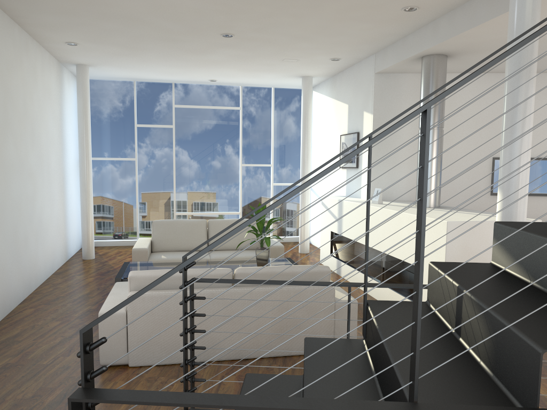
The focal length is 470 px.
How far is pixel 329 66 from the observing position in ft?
18.8

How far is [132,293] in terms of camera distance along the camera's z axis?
2.78 meters

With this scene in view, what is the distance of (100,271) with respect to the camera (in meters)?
5.34

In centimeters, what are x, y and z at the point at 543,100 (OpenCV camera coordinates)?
(283, -122, 496)

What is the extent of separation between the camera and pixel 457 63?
454 cm

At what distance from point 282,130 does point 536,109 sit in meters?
3.58

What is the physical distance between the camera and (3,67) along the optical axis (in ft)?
12.3

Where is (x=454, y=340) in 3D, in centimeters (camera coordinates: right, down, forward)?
(57, 39, 149)

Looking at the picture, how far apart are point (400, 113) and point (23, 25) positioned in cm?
379

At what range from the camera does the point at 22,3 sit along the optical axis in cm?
357

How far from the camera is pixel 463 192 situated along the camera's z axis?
512 cm

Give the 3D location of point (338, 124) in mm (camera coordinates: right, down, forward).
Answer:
(847, -1201, 6131)

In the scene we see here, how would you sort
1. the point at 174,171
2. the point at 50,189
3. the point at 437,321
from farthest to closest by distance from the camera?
the point at 174,171 > the point at 50,189 > the point at 437,321

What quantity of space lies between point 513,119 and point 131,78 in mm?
5495

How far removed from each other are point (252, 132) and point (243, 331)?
483 cm

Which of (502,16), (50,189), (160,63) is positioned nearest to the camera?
(502,16)

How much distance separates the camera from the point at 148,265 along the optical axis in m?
4.34

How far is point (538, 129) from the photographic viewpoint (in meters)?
4.99

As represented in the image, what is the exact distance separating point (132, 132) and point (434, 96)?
4.44 meters

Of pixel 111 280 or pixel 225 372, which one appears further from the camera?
pixel 111 280

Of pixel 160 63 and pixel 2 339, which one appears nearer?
pixel 2 339

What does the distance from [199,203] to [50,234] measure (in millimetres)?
2521

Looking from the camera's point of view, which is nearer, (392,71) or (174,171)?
(392,71)
